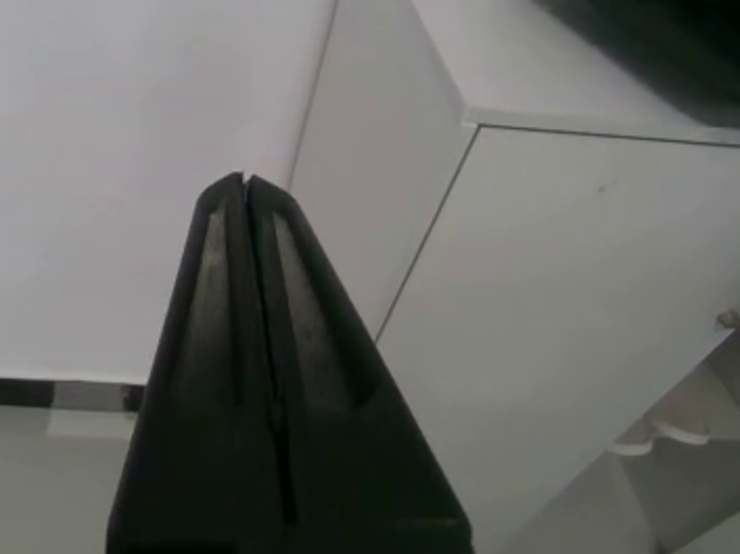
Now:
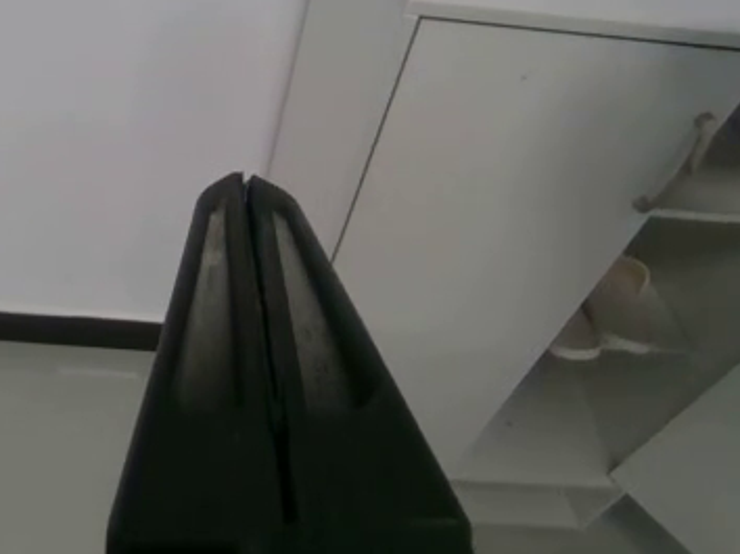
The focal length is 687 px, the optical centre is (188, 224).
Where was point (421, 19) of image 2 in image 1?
[481, 128]
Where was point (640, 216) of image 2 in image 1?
[725, 330]
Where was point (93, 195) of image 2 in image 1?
[81, 260]
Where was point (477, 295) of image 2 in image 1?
[524, 408]
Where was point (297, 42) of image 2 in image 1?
[310, 101]
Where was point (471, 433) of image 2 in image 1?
[505, 531]
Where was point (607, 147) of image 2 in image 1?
[694, 260]
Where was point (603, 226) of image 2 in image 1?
[678, 339]
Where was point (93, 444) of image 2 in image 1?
[84, 525]
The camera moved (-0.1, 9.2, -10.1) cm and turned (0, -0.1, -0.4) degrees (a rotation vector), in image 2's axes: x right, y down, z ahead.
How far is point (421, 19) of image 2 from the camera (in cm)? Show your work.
In image 1: (481, 128)
Lens distortion: small
Corrected for the turn = (481, 128) rotated by (0, 0.1, 0.4) degrees = (483, 130)
Parallax in y = 130 - 19 = 111 px
Pixels from centre = 130 - 224 = -94 px
Depth = (focal length * move down - pixels from centre * move ahead) / parallax = (687 * 9.2 - (-94) * (-10.1)) / 111 = (6320.4 - 949.4) / 111 = 5371 / 111 = 48.4 cm
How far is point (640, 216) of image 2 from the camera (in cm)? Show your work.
In image 1: (725, 330)
Lens distortion: too large to triangulate
Depth: about 62.8 cm
